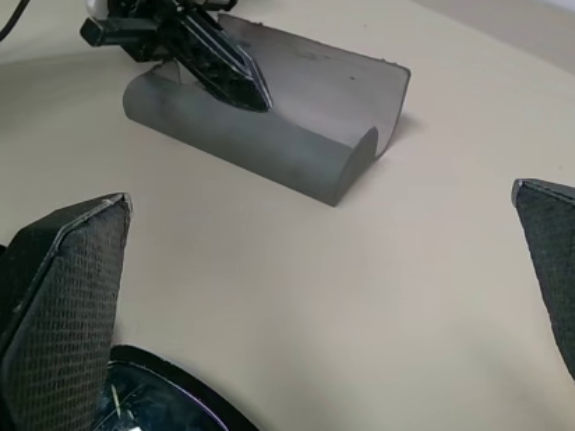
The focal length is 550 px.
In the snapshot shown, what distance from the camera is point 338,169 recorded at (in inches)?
11.43

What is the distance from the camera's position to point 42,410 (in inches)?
2.52

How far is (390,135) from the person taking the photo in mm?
351

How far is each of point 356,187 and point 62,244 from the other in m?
0.267

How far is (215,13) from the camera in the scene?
0.395 metres

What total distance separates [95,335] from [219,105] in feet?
0.830

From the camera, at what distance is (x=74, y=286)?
0.243 ft

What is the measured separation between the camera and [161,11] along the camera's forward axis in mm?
318

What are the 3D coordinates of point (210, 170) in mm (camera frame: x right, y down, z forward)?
(-47, -27, 329)

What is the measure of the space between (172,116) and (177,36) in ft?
0.157

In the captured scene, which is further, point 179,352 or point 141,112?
point 141,112

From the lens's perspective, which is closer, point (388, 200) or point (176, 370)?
point (176, 370)

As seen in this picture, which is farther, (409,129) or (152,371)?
(409,129)

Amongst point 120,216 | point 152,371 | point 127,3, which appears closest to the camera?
point 120,216

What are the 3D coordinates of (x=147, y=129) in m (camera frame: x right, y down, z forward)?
(-0.093, -0.057, 0.358)

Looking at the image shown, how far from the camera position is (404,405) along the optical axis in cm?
21.5

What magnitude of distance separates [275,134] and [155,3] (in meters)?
0.110

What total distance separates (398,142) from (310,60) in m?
0.080

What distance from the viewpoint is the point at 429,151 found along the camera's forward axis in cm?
36.6

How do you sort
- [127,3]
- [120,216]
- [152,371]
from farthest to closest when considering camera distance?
1. [127,3]
2. [152,371]
3. [120,216]

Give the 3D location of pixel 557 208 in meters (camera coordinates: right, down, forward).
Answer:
(0.043, -0.001, 0.090)

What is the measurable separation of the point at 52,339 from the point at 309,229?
0.232 metres

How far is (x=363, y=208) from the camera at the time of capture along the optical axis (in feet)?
1.030
